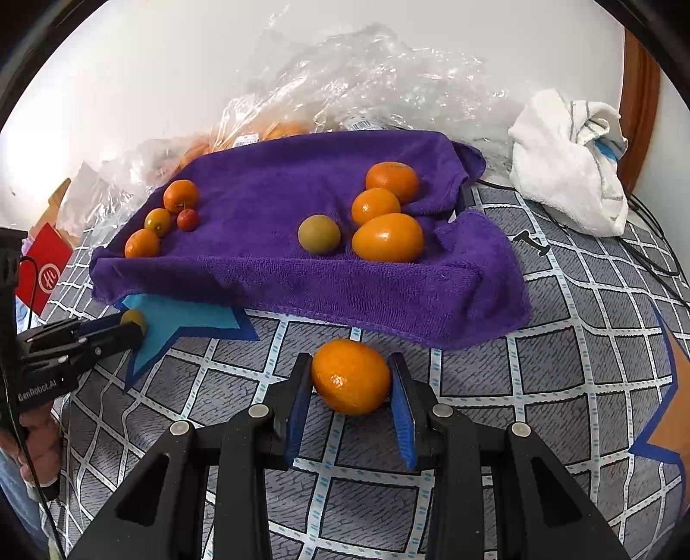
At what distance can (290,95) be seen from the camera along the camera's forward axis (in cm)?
31.1

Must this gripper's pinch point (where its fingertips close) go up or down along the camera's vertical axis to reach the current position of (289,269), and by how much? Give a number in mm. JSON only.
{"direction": "up", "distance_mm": 48}

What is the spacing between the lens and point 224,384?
13.0cm

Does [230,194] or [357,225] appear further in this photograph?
[230,194]

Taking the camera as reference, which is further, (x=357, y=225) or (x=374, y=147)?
(x=374, y=147)

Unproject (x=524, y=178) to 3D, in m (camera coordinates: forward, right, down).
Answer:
(0.181, 0.153, -0.101)

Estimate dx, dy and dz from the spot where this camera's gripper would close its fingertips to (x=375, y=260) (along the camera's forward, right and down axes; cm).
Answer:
(2.2, 1.4, -5.5)

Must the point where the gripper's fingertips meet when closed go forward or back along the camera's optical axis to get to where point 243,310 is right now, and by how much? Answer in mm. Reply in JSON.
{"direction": "forward", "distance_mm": 31}

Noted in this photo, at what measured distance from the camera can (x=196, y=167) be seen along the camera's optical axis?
292 mm

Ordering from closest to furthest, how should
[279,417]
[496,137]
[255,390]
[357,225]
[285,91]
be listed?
[279,417], [255,390], [357,225], [496,137], [285,91]

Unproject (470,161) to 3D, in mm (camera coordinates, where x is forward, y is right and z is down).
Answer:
(227, 123, -134)

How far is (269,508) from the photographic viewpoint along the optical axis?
8.6 cm

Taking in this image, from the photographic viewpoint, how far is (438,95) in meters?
0.271

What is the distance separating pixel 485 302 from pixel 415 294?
35 mm

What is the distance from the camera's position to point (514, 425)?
65 millimetres

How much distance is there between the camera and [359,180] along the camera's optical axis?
9.20 inches

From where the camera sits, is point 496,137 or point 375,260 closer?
point 375,260

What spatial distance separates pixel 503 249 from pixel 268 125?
37.6 cm

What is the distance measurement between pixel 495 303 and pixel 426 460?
0.083 meters

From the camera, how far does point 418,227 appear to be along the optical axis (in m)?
0.147

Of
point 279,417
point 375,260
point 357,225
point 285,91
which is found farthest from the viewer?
point 285,91

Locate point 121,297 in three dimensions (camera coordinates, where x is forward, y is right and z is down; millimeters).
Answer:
(186, -219, 4)

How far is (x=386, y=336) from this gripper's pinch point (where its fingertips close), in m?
0.024

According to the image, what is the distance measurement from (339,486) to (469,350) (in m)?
0.091

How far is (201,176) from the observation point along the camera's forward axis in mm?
292

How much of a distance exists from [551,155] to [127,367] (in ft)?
1.240

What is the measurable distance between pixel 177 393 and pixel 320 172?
0.241 meters
